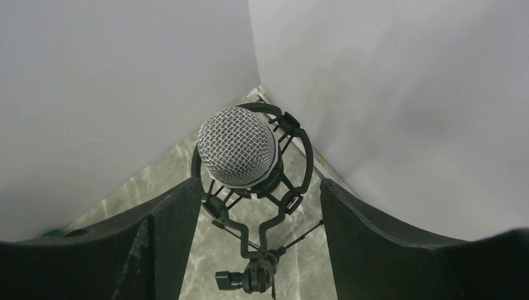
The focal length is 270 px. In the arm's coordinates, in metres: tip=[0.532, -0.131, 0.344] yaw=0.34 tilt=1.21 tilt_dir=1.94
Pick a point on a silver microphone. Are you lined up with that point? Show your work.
Silver microphone: pixel (237, 147)
Going straight down, the gripper lands at: (260, 186)
Offset right in the image ~ -0.013 m
Offset up in the image ~ 0.021 m
Image right, in the arm's axes = (cos(yaw), sin(yaw)) = (cos(0.34), sin(0.34)) = (0.943, 0.333)
Image up, in the arm's axes = (-sin(yaw), cos(yaw)) = (-0.333, 0.943)
Move = offset right * image right + offset up * image up = -0.013 * (0.943, 0.333) + 0.021 * (-0.333, 0.943) = (-0.019, 0.015) m
New position = tip + move = (0.532, -0.131) + (-0.019, 0.015) = (0.513, -0.116) m
Length of the move = sqrt((-0.019)**2 + 0.015**2) = 0.024 m
Lined up (within 0.02 m)? 0.024 >= 0.02, so no
